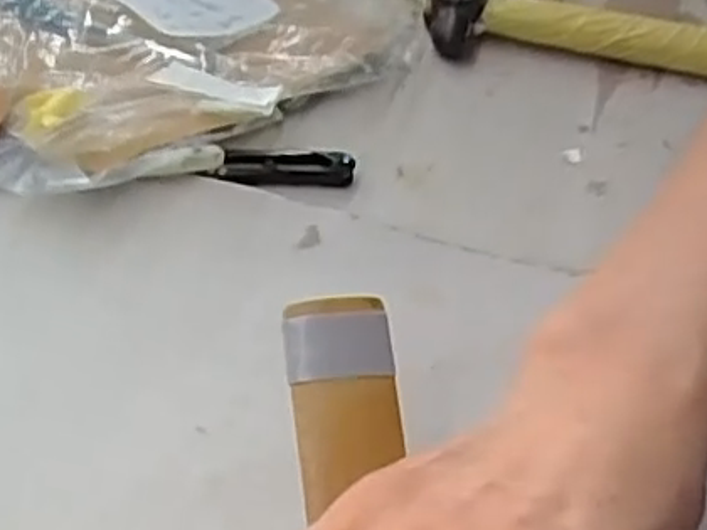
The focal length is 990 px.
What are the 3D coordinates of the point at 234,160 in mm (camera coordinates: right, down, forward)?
(-53, -46, 443)

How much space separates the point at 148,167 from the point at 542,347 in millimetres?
200

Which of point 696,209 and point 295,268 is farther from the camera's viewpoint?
point 295,268

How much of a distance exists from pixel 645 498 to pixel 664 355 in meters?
0.043

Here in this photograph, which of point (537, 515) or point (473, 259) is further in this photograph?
point (473, 259)

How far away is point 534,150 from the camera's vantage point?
1.652 feet

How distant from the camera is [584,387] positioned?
0.888 feet

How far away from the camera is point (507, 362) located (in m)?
0.384

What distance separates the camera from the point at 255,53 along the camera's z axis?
48.5 cm

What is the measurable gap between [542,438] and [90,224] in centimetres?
21.7

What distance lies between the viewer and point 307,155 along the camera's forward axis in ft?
1.503

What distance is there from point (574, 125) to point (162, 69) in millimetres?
207

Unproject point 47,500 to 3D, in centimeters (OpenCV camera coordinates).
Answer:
(-10.2, 7.9, 31.6)

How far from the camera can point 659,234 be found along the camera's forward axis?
12.39 inches

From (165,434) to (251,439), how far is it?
0.100 ft

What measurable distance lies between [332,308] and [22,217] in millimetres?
170

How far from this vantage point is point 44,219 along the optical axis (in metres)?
0.396

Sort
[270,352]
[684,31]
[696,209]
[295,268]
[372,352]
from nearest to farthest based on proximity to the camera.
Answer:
[372,352]
[696,209]
[270,352]
[295,268]
[684,31]

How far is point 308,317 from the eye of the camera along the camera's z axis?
287 mm

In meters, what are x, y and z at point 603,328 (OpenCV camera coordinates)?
(0.066, 0.018, 0.285)

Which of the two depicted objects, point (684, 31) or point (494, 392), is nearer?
point (494, 392)

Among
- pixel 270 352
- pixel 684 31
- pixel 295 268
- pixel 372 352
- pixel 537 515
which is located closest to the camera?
pixel 537 515

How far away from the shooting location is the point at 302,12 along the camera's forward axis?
525mm
